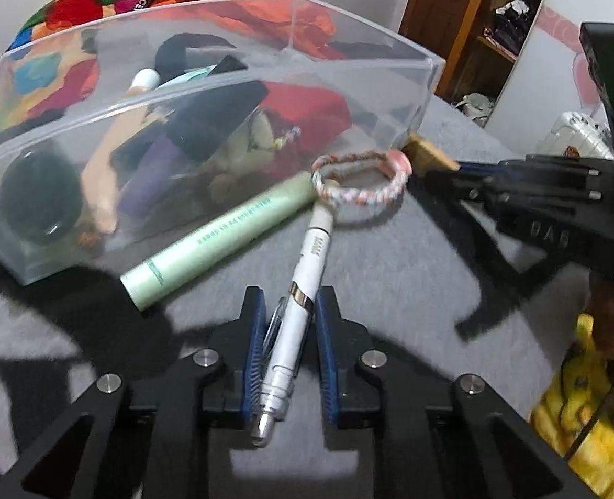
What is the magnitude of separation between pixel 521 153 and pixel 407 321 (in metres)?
1.323

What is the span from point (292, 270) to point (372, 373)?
0.073 metres

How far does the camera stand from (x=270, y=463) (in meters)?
0.090

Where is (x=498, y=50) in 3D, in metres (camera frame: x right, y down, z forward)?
(0.854, -0.831, 1.013)

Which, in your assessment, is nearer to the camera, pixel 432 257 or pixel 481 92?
pixel 432 257

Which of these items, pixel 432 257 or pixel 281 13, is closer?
pixel 432 257

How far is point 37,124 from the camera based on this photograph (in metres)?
0.169

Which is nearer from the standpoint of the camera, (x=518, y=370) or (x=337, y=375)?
(x=337, y=375)

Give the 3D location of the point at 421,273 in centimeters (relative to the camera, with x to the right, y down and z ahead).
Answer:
(5.6, 1.2, 15.1)

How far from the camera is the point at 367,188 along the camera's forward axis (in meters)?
0.180

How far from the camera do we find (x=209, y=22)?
194 millimetres

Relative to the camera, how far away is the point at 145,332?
111 millimetres

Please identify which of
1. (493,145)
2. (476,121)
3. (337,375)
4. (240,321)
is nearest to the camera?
(337,375)

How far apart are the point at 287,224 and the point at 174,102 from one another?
0.082 metres

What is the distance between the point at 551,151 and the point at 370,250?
75.3cm

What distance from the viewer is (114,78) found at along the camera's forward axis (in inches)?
7.28

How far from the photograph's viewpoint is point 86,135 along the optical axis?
3.19 inches

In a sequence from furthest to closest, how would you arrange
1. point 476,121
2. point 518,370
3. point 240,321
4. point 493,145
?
point 476,121, point 493,145, point 518,370, point 240,321

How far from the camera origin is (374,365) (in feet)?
0.258

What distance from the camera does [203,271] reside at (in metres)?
0.129

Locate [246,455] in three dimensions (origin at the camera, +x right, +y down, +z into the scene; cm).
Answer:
(-1.9, 7.0, 9.1)

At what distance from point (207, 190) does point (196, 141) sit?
2.9 centimetres

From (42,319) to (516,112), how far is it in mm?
1439
